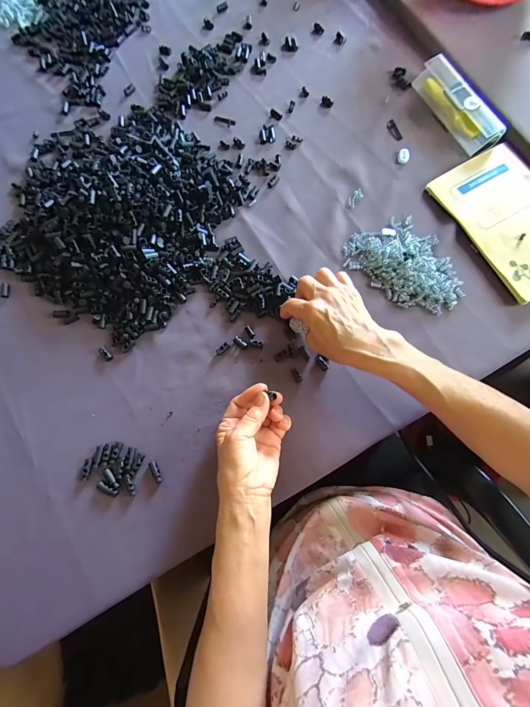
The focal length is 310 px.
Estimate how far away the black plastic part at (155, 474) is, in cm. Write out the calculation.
Endpoints: (151, 461), (160, 484)
True span ≈ 2.8 cm
Apparent span = √((160 - 151)² + (484 - 461)²) = 25 px
Distance = focal length · true span / apparent span = 310 · 2.8 / 25 = 34.7 cm
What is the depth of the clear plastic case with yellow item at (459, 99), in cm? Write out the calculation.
Endpoints: (425, 62), (496, 143)
True span ≈ 15.6 cm
Apparent span = √((496 - 425)² + (143 - 62)²) = 108 px
Distance = focal length · true span / apparent span = 310 · 15.6 / 108 = 44.8 cm
